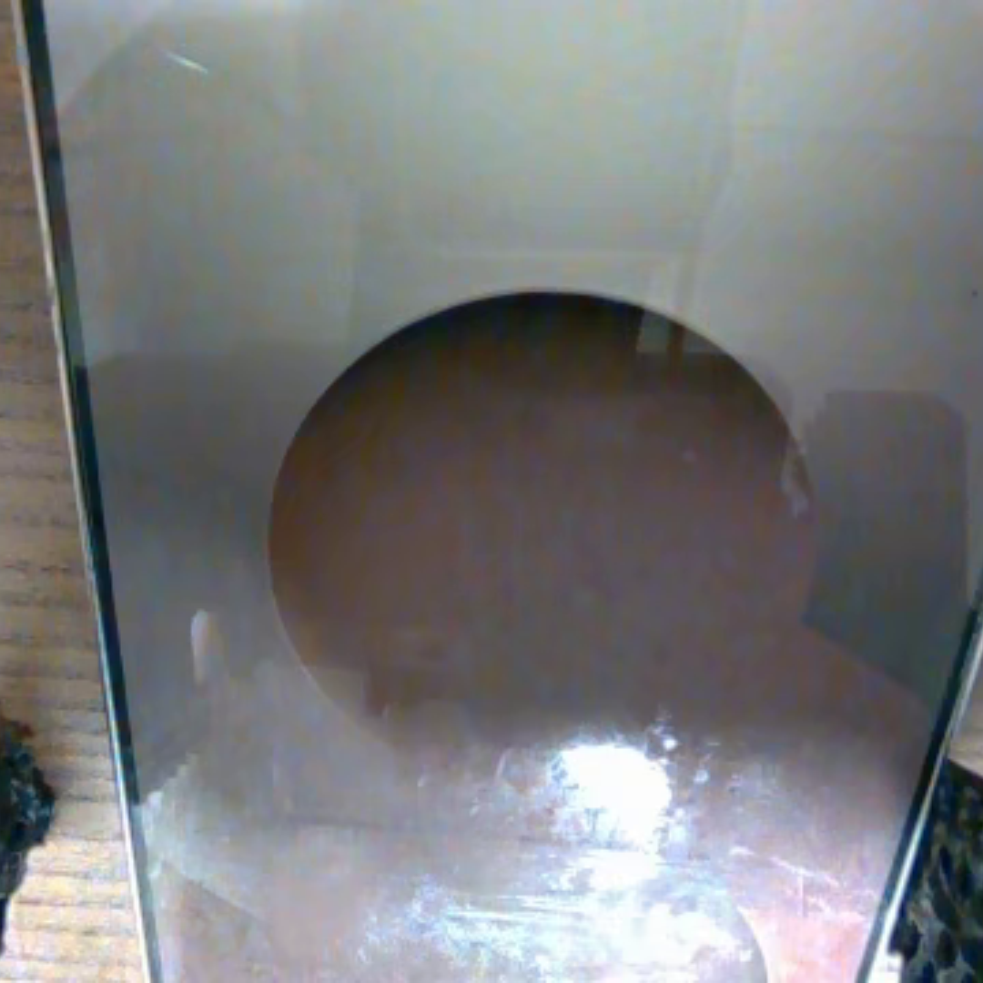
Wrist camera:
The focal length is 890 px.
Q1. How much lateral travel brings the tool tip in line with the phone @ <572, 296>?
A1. Close to 1.0 centimeters right.

